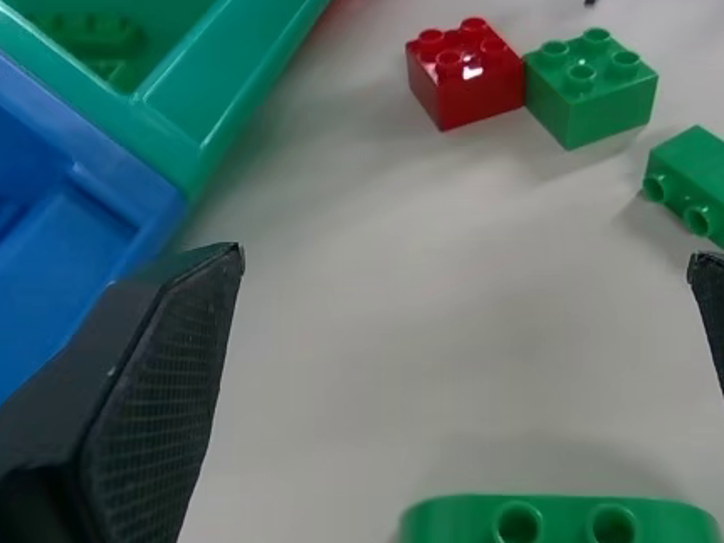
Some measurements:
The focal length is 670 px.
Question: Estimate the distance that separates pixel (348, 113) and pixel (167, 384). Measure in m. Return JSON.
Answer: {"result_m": 0.185}

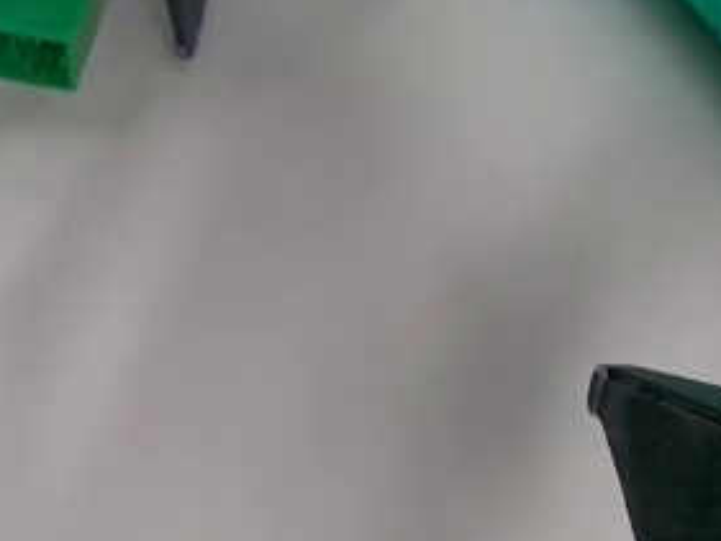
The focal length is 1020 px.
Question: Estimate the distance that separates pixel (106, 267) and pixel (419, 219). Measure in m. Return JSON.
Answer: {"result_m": 0.066}

